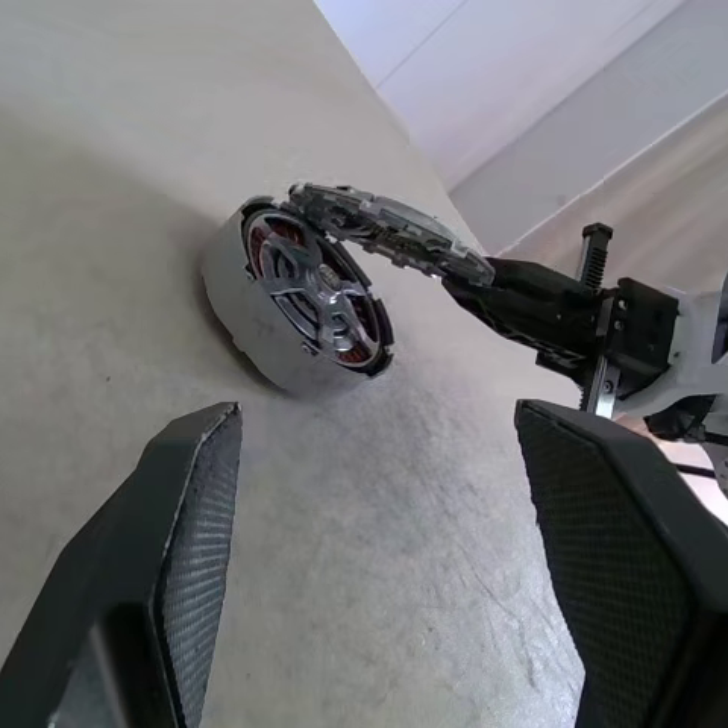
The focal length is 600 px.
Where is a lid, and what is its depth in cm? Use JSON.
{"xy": [389, 234], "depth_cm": 25.5}
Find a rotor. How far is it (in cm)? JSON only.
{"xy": [320, 296], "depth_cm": 24.4}
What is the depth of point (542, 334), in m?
0.276
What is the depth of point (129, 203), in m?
0.247
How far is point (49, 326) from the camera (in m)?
0.183
